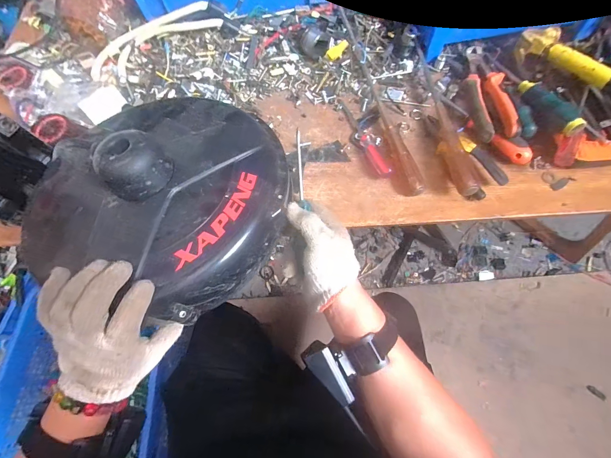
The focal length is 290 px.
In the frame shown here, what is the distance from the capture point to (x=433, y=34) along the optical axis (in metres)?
0.492

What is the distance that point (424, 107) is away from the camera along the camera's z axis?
1.617ft

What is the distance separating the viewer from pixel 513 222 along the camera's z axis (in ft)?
3.860

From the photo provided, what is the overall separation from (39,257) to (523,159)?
0.619 metres

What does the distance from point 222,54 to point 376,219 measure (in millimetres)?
428

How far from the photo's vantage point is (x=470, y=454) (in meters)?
0.279

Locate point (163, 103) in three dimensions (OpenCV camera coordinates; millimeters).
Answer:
(-200, -177, 415)

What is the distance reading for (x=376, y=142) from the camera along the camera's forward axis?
468 millimetres

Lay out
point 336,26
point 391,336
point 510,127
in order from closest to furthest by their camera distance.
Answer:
point 391,336, point 510,127, point 336,26

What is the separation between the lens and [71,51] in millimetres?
584

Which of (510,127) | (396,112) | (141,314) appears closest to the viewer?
(141,314)

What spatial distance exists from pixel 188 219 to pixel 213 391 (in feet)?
1.200

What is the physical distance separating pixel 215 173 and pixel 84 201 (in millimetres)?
153

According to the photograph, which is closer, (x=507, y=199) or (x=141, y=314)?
(x=141, y=314)

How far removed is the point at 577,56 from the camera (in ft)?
1.445

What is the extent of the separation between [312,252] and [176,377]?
0.440m

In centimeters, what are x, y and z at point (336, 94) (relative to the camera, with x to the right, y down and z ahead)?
(5.4, -23.4, 51.4)

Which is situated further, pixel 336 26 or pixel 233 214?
pixel 336 26

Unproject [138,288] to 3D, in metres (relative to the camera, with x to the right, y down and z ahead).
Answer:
(-0.150, 0.054, 0.265)

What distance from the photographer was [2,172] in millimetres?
417

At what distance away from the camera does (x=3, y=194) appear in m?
0.429

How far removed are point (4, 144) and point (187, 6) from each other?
0.385 m

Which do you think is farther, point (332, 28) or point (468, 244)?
point (468, 244)
